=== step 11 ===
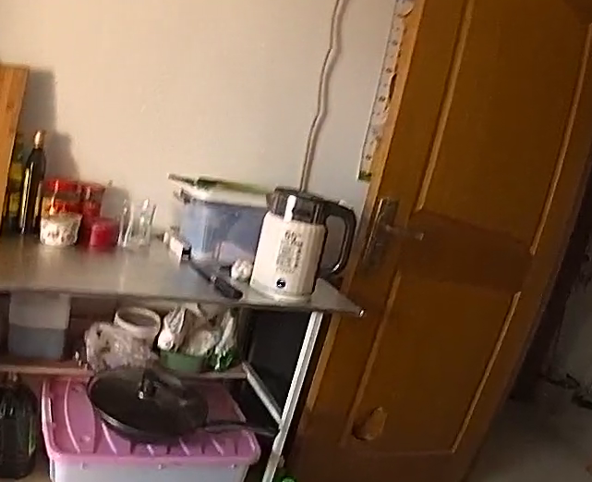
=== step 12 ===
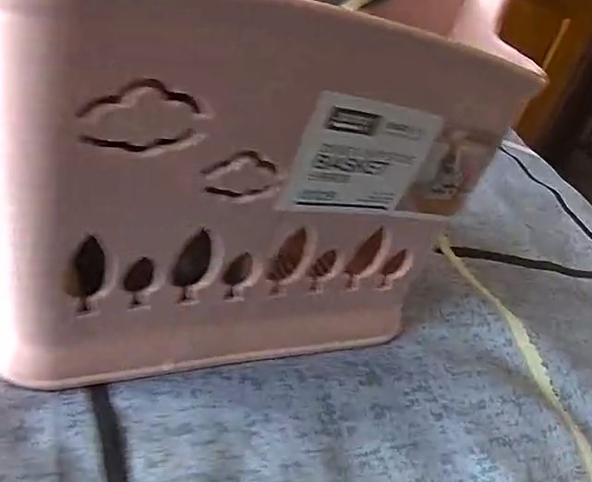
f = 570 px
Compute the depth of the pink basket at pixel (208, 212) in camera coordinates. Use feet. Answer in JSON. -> {"result_ft": 0.4}
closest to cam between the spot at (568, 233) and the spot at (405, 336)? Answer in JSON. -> {"result": "spot at (405, 336)"}
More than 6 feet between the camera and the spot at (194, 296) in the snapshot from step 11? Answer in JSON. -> {"result": false}
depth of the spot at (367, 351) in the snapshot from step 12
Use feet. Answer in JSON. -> {"result_ft": 0.6}
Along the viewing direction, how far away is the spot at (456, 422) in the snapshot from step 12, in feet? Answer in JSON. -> {"result_ft": 0.6}
